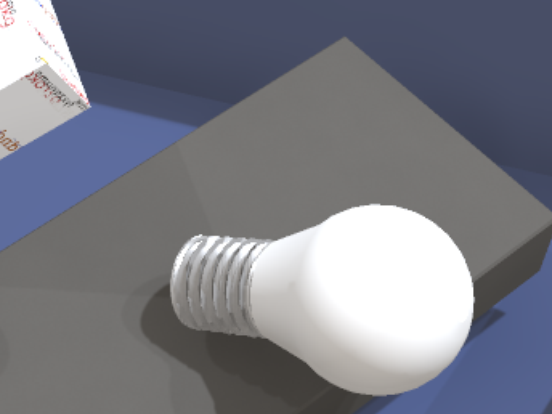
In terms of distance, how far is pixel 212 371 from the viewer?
1.484 ft

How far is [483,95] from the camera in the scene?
0.574 metres

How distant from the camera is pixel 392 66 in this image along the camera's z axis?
0.588m

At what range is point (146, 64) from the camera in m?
0.654

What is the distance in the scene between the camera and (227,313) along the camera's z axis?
1.448ft

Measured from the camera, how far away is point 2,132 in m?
0.457

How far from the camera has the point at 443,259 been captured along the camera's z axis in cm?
41.1
